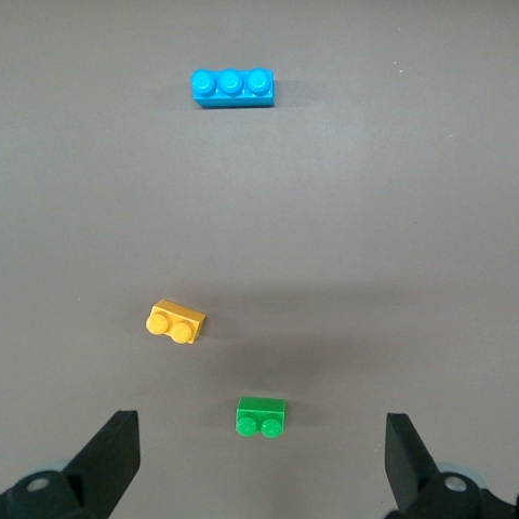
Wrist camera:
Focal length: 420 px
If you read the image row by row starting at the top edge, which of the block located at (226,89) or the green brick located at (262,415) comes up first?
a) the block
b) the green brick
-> a
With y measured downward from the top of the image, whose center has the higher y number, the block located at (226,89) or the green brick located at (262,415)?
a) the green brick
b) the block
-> a
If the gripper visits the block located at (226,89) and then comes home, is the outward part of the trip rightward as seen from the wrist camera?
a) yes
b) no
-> b
